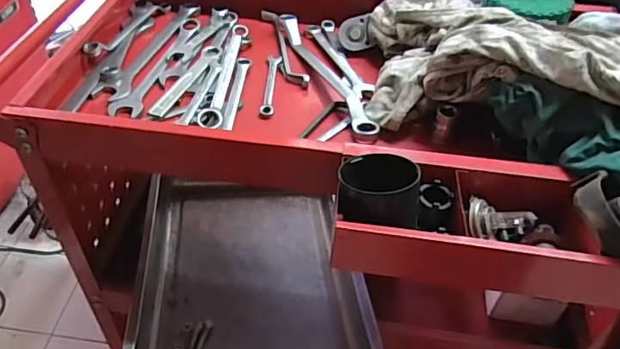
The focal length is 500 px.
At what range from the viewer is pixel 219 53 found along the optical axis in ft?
2.062

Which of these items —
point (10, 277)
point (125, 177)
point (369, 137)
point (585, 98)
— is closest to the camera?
point (585, 98)

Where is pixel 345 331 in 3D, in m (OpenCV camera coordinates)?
(0.044, 0.195, 0.637)

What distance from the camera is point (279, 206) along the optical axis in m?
0.798

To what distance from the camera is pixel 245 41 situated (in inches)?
25.58

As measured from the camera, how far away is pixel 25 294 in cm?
108.0

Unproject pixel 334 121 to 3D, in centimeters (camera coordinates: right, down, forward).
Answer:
(2.7, -5.9, 55.8)

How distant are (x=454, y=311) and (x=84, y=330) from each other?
29.17 inches

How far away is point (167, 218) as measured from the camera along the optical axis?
74.7cm

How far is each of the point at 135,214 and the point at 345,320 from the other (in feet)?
1.161

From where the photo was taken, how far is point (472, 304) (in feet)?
2.411

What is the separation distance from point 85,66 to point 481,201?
473 millimetres

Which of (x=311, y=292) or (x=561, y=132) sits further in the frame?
(x=311, y=292)

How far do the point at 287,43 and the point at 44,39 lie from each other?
0.294 meters

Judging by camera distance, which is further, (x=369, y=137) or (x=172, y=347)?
(x=172, y=347)

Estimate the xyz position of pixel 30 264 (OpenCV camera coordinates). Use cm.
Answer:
(-64.0, 20.7, 112.1)

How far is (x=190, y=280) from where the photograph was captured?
677 millimetres

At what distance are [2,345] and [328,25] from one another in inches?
35.81

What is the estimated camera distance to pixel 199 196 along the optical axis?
793mm

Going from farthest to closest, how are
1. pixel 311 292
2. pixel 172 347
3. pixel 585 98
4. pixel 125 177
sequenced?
pixel 125 177, pixel 311 292, pixel 172 347, pixel 585 98

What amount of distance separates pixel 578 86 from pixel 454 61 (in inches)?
4.31

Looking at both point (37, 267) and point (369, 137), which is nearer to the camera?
point (369, 137)

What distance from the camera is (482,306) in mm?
729
